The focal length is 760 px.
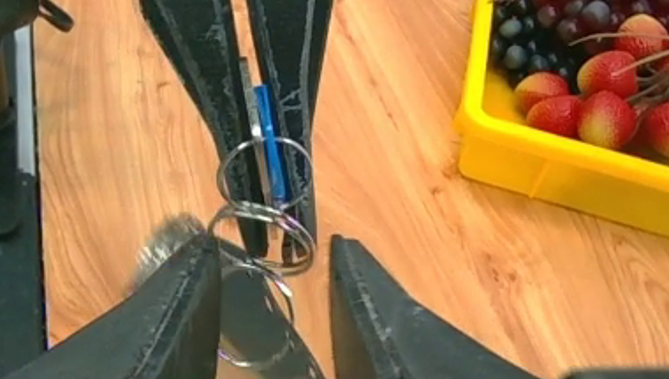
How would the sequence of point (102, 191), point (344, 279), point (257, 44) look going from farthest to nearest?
1. point (102, 191)
2. point (257, 44)
3. point (344, 279)

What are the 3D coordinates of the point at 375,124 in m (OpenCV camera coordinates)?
(0.029, -0.048, 0.554)

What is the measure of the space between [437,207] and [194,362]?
1.356 feet

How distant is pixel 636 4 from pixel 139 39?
0.374 m

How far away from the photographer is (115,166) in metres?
0.477

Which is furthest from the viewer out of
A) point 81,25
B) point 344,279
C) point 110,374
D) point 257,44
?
point 81,25

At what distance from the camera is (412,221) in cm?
49.9

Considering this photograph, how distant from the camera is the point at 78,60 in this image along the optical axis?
53.7 cm

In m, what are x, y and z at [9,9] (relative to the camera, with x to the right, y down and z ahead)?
(-0.172, -0.095, 0.385)

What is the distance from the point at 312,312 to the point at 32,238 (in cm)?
16.6

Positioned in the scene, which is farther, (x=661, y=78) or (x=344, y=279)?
(x=661, y=78)

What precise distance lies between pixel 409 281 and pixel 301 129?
0.321 meters

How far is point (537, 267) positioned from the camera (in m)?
0.494

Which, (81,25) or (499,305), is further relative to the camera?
(81,25)

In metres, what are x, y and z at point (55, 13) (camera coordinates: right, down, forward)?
(-0.192, -0.121, 0.502)

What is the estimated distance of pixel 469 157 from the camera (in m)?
0.520

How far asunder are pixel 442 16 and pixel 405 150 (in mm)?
183

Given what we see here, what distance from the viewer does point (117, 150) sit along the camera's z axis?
1.595ft

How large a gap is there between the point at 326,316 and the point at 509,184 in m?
0.174

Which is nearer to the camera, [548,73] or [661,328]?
[661,328]

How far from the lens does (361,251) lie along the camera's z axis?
135 millimetres

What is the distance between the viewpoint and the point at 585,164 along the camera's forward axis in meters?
0.486

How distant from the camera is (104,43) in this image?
0.555 metres
